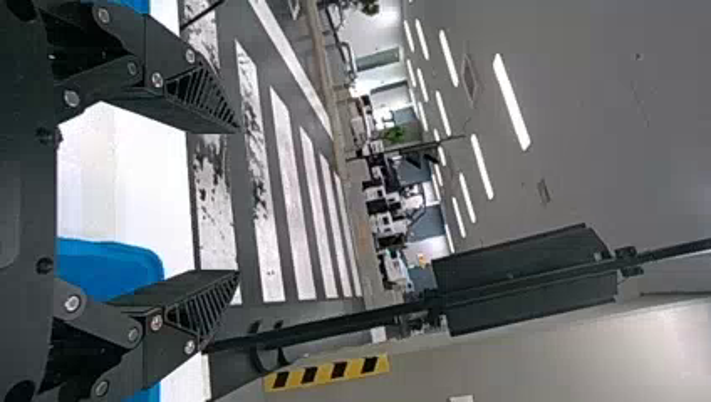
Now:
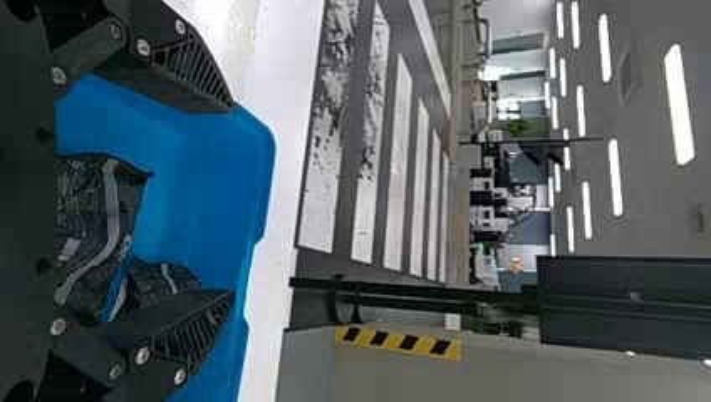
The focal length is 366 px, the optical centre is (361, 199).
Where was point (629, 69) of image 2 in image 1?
[470, 74]
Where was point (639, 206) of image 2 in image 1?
[504, 188]
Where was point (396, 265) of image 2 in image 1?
[311, 293]
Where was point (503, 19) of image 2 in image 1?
[361, 39]
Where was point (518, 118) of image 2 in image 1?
[394, 125]
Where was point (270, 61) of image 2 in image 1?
[137, 166]
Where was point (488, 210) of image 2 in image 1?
[386, 216]
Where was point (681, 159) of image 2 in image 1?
[523, 146]
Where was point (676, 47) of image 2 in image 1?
[498, 55]
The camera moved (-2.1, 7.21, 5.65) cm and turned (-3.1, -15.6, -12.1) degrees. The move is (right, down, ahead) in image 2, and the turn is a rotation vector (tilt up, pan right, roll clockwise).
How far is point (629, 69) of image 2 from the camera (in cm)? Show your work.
In image 1: (470, 74)
Lens distortion: small
Corrected for the turn = (470, 74) rotated by (3.1, 15.6, 12.1) degrees = (626, 73)
Shift in y = 73 - 69 = 4 px, too small to triangulate
Estimated depth ≈ 505.0 cm
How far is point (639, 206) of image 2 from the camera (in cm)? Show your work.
In image 1: (504, 188)
Lens distortion: small
Corrected for the turn = (504, 188) rotated by (3.1, 15.6, 12.1) degrees = (637, 212)
Shift in y = 212 - 206 = 6 px, too small to triangulate
Estimated depth ≈ 478.3 cm
